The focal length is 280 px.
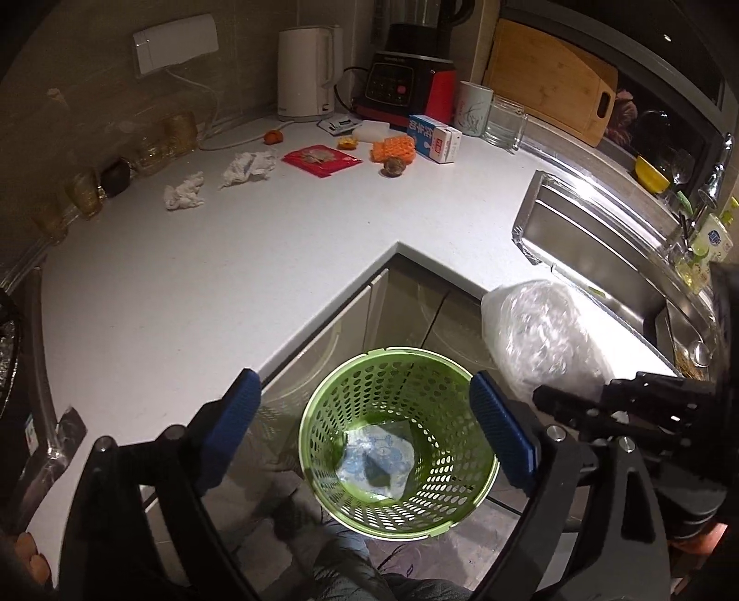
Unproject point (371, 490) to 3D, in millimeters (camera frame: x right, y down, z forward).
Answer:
(15, 379, 479)

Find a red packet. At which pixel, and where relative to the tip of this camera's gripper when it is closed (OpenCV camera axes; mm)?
[322, 160], offset (-67, -263, 289)

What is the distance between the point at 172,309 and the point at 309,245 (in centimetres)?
15.9

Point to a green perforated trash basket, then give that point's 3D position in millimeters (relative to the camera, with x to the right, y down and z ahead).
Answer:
(398, 444), at (73, 301, 541)

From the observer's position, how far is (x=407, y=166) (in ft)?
1.44

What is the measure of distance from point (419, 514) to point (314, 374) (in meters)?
0.27

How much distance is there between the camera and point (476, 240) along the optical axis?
32.5cm

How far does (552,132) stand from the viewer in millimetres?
520

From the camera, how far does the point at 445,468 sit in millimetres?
442

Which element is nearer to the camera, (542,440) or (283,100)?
(542,440)

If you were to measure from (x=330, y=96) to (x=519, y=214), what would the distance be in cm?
52.0

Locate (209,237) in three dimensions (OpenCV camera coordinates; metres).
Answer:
(-0.186, -0.076, 0.301)

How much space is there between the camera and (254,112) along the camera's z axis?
608 mm

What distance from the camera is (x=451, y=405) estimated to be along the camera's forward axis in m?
0.43

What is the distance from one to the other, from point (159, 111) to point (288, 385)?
63.2 centimetres

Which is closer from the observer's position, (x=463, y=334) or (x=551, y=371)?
(x=551, y=371)

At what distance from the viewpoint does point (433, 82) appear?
0.47 meters

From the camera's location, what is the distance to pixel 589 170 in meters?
0.51

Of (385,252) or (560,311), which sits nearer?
(560,311)

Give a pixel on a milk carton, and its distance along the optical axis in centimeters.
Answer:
(434, 139), 43.6 centimeters

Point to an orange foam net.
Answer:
[393, 148]

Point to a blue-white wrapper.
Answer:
[377, 460]
